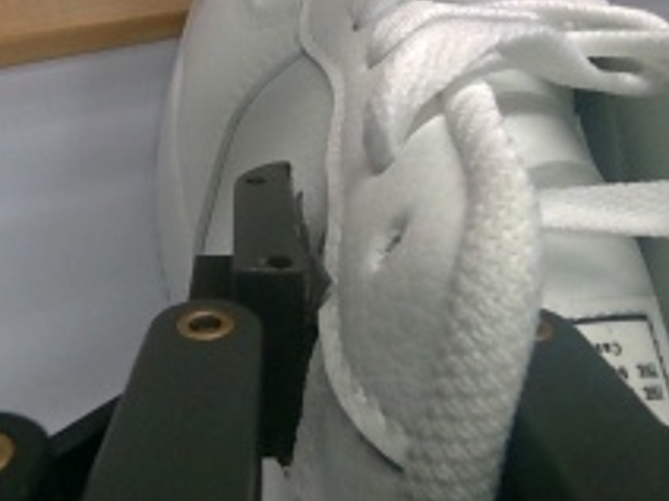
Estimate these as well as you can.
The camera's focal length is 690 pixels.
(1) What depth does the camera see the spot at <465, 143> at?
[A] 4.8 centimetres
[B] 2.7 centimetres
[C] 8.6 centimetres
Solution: [C] 8.6 centimetres
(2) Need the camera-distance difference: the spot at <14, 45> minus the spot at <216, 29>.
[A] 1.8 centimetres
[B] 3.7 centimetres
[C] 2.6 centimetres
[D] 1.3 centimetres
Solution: [B] 3.7 centimetres
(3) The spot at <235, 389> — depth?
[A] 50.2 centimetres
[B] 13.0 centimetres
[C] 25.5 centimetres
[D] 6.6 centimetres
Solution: [D] 6.6 centimetres
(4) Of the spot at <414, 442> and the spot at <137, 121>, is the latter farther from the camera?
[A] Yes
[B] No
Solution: [A] Yes
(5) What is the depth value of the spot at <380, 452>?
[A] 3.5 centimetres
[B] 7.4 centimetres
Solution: [B] 7.4 centimetres
